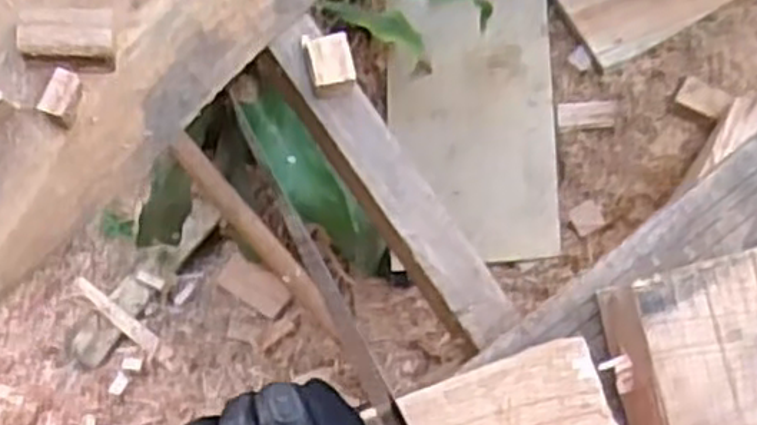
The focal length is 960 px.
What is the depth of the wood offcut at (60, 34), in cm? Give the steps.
Endpoints: (16, 32), (115, 35)
True size ≈ 5.8 cm
Size in pixels = sqrt((115 - 16)^2 + (35 - 32)^2) = 99 px
Distance = focal length * true size / size in pixels = 960 * 5.8 / 99 = 56.2 cm
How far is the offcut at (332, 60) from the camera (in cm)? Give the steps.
Endpoints: (323, 35), (338, 95)
True size ≈ 3.8 cm
Size in pixels = sqrt((338 - 323)^2 + (95 - 35)^2) = 62 px
Distance = focal length * true size / size in pixels = 960 * 3.8 / 62 = 58.8 cm
